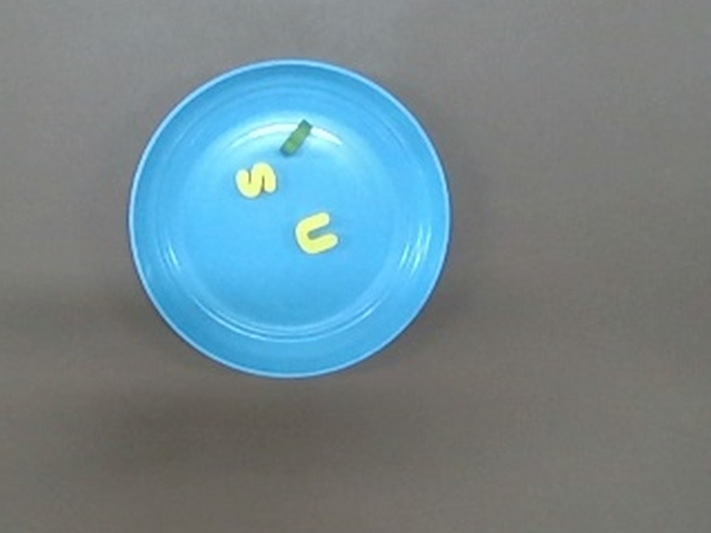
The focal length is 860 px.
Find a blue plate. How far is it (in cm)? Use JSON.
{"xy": [267, 303], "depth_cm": 55.6}
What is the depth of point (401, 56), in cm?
54.2
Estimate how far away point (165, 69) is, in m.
0.545
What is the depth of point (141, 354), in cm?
57.0
